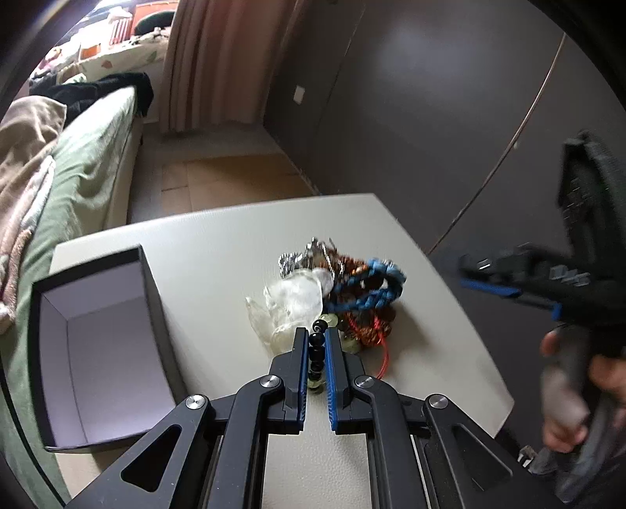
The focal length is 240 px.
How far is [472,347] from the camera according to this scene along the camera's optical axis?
0.224m

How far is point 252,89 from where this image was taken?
1.100 meters

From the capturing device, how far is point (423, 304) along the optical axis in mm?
242

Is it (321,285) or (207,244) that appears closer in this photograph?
(321,285)

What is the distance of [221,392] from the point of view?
14.3cm

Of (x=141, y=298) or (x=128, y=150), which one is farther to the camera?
(x=128, y=150)

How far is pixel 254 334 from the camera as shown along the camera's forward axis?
177 mm

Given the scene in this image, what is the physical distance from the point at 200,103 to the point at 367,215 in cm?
136.5

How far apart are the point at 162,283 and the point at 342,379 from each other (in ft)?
0.564

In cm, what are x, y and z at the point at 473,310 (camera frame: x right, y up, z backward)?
(43.3, -10.4, -55.3)

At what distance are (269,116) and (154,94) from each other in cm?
76.1

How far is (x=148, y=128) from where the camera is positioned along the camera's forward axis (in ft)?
3.347

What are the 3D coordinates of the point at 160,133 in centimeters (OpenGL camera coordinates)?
(-95.2, 85.7, -108.2)

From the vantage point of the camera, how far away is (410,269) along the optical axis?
26.8cm

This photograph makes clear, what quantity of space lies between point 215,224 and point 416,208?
602 mm

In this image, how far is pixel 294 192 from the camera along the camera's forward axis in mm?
1044

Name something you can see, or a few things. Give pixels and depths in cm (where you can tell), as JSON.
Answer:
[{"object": "clear plastic bag", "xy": [289, 309]}, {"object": "green sheet", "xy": [89, 168]}, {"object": "open black box", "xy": [105, 352]}, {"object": "white table", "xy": [218, 243], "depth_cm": 21.8}, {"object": "blue braided bracelet", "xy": [371, 286]}, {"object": "dark wall", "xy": [430, 98], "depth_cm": 48.8}]
